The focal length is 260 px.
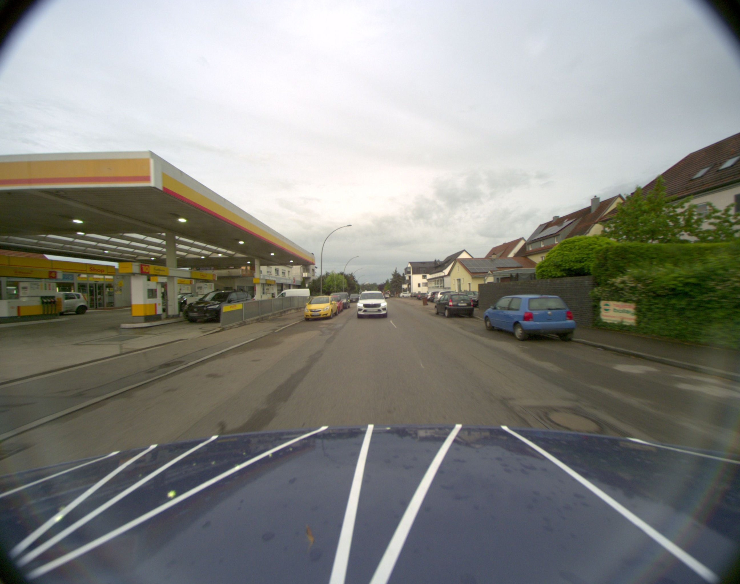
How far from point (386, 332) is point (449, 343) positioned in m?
2.91

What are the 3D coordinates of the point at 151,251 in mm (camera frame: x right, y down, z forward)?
(-17671, -3479, 20837)

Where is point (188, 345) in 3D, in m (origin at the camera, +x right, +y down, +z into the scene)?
(-6.39, 1.75, 9.07)

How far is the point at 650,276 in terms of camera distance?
7431 millimetres

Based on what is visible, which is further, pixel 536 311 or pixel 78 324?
pixel 78 324

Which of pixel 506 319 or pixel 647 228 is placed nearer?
pixel 506 319

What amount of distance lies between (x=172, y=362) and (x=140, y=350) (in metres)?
2.61

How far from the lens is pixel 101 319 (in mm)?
15456

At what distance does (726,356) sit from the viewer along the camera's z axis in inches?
232

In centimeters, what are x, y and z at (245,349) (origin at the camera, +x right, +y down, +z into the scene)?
(-419, 181, 863)

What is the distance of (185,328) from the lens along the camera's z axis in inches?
494

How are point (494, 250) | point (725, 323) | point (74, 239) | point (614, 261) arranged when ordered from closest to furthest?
point (725, 323) → point (614, 261) → point (74, 239) → point (494, 250)

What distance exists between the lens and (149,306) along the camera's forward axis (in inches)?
484

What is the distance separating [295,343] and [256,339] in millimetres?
2088

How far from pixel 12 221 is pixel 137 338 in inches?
327

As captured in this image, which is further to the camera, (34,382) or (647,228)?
(647,228)

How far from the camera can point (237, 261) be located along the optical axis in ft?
89.5

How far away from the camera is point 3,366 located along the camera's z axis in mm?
6562

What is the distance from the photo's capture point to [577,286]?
33.0ft

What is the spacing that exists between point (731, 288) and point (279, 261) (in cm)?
2961

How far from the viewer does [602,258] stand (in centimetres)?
915

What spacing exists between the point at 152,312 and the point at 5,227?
7.90m

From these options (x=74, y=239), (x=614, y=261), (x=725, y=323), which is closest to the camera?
(x=725, y=323)
